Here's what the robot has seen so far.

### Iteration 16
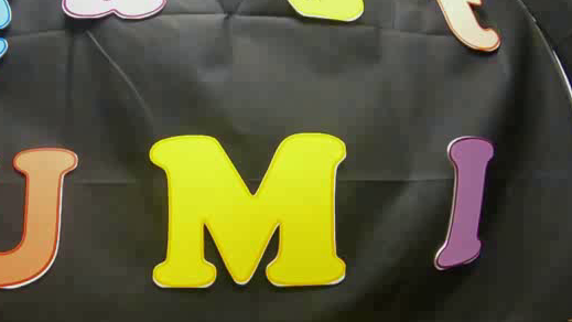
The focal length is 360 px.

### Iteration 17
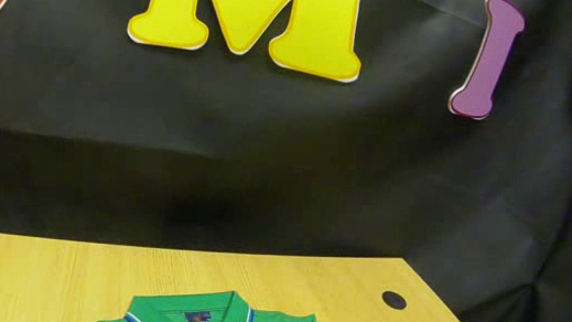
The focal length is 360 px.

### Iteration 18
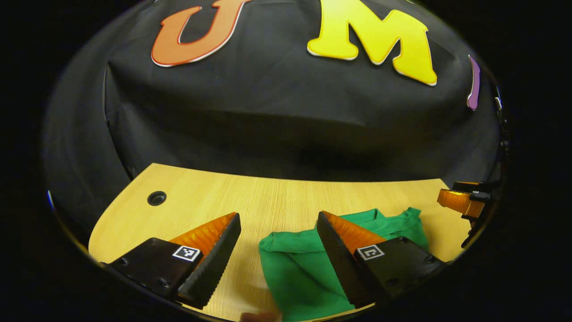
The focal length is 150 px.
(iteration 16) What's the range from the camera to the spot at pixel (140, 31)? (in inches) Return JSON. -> {"result_in": 18.9}
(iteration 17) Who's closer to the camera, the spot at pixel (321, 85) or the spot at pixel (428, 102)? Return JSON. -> {"result": "spot at pixel (321, 85)"}
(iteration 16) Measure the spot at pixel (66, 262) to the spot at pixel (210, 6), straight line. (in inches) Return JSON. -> {"result_in": 20.0}
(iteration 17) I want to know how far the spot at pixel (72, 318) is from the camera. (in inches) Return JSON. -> {"result_in": 10.9}
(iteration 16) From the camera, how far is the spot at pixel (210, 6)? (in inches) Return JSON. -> {"result_in": 21.1}
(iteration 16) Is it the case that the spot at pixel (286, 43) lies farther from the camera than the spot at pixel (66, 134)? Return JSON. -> {"result": true}
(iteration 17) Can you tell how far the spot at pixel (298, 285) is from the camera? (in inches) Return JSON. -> {"result_in": 18.7}
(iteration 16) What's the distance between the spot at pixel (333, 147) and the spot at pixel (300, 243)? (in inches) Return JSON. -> {"result_in": 6.8}
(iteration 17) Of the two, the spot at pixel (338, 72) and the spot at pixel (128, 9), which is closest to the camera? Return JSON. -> {"result": "spot at pixel (128, 9)"}
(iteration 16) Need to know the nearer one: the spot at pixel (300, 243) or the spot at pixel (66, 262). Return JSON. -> {"result": "spot at pixel (66, 262)"}
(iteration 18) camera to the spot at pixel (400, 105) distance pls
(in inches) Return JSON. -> {"result_in": 12.3}
